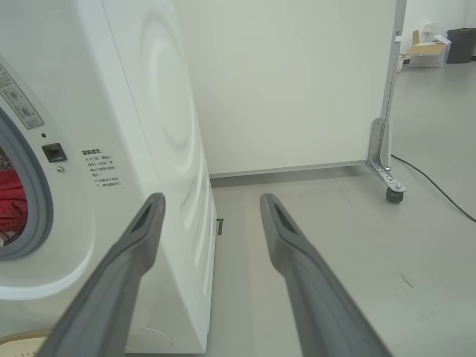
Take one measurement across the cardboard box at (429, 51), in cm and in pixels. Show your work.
True span: about 29.0 cm
Opposite edges: (410, 48), (447, 55)
Apparent span = sqrt((447 - 410)^2 + (55 - 48)^2) = 38 px
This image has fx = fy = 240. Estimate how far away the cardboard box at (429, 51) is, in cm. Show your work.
Depth = focal length * true span / apparent span = 240 * 29.0 / 38 = 183.2 cm
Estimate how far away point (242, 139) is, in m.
0.815
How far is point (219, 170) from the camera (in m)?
0.887
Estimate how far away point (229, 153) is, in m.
0.846
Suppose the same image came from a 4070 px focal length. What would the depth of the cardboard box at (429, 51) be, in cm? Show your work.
Depth = focal length * true span / apparent span = 4070 * 29.0 / 38 = 3106.1 cm
